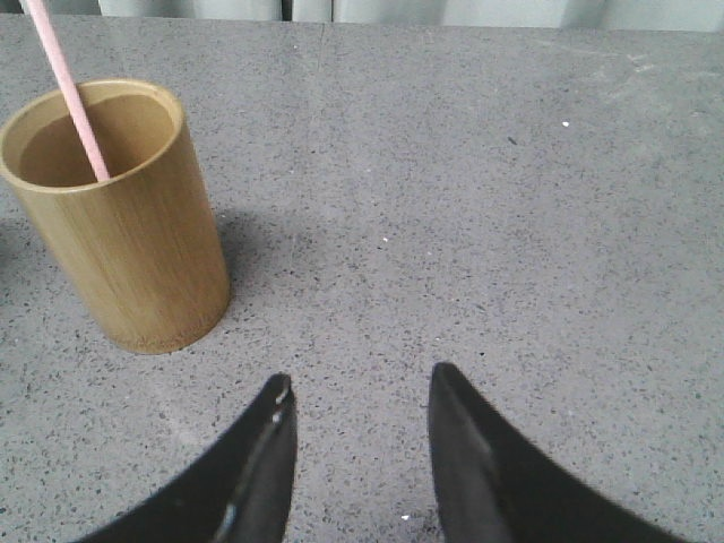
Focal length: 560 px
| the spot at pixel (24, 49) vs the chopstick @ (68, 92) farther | the spot at pixel (24, 49) |
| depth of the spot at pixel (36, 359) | 12 inches |
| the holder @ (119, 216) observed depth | 9 inches |
